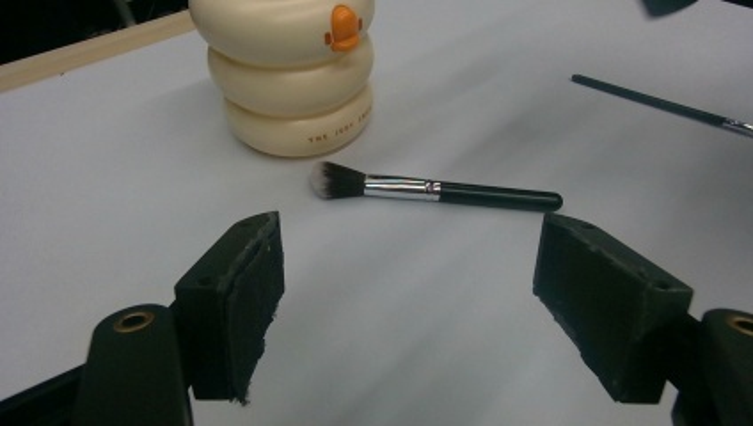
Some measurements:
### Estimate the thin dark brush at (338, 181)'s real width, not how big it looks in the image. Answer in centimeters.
1.9 centimeters.

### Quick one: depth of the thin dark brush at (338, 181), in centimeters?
23.1 centimeters.

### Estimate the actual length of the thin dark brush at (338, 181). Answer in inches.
1.3 inches.

